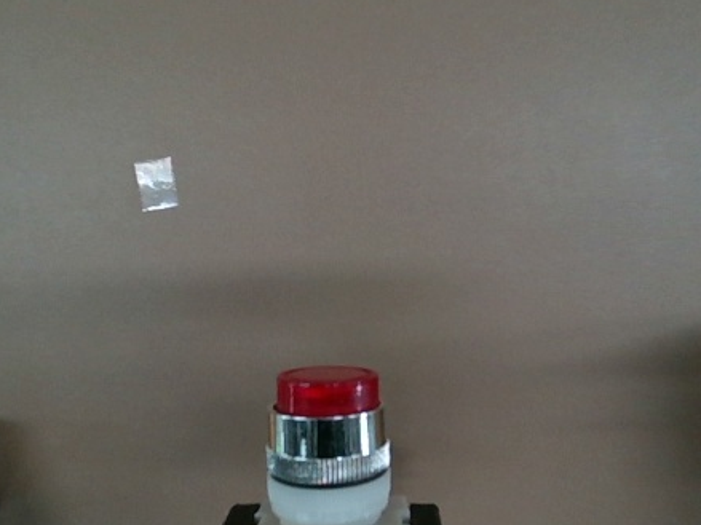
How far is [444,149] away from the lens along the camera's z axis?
352mm

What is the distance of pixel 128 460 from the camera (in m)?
0.400

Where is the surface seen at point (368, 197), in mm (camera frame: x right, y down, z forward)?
(10, -37, 361)

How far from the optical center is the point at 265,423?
0.382 m

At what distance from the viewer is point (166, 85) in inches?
14.76

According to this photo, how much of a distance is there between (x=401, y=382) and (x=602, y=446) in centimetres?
12.4

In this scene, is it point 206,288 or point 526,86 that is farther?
point 206,288

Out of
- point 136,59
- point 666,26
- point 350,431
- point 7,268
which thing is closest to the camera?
point 350,431

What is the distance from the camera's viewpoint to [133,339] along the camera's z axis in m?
0.392

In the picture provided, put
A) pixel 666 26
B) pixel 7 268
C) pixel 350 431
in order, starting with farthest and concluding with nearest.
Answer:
pixel 7 268 → pixel 666 26 → pixel 350 431

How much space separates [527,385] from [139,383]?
241mm

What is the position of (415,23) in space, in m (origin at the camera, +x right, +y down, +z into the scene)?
(0.036, -0.132, 0.349)

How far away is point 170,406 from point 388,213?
18.5cm

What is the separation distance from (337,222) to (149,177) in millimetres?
118

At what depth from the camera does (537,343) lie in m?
0.352

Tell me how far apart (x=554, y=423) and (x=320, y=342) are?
0.482 ft

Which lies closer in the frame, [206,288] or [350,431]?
[350,431]

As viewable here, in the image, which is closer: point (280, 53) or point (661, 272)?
point (661, 272)

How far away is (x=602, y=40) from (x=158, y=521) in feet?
1.298

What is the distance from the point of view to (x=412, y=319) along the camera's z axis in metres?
0.362

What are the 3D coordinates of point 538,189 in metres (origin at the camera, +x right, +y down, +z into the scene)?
(0.105, -0.041, 0.345)

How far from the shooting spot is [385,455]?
0.478ft

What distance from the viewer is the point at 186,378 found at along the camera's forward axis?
388mm
